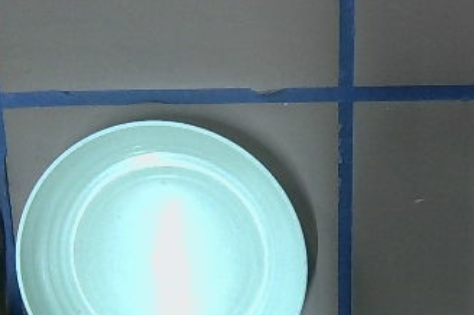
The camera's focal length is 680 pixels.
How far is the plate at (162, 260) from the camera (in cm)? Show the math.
True size ≈ 19.7 cm
Opposite edges: (20, 221), (303, 301)
Size in the image = √((303 - 20)² + (301 - 221)²) = 294 px
Distance from the camera = focal length × true size / size in the image = 680 × 19.7 / 294 = 45.6 cm
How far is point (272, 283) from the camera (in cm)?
46.9
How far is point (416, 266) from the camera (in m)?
0.48
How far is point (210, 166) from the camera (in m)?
0.45
